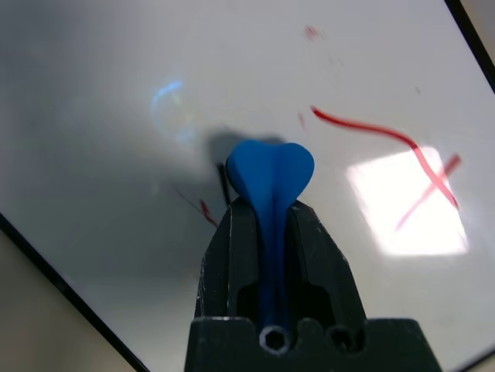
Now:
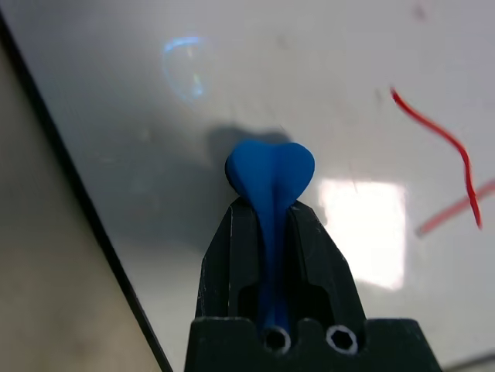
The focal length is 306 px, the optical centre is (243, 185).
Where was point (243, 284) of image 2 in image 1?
on the gripper
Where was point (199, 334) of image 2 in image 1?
on the gripper
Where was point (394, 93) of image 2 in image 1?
[315, 112]
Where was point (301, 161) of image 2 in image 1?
on the gripper
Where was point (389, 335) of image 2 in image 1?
on the gripper
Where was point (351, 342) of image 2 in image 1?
on the gripper
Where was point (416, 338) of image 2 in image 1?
on the gripper
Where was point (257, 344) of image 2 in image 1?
on the gripper
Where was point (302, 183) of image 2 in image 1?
on the gripper
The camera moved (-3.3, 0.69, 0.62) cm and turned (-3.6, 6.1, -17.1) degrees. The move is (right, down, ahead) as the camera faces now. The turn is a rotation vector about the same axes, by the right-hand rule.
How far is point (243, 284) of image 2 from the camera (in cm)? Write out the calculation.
Same point in image 1: it moves with the camera, so can't triangulate
Estimated depth ≈ 7.8 cm
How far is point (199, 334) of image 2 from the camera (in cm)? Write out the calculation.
Same point in image 1: it moves with the camera, so can't triangulate
Estimated depth ≈ 6.0 cm
